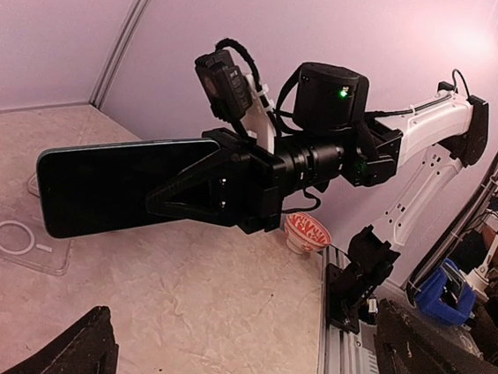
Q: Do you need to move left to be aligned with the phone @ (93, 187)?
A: yes
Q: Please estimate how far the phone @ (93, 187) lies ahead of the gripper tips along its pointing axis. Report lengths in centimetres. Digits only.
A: 12.2
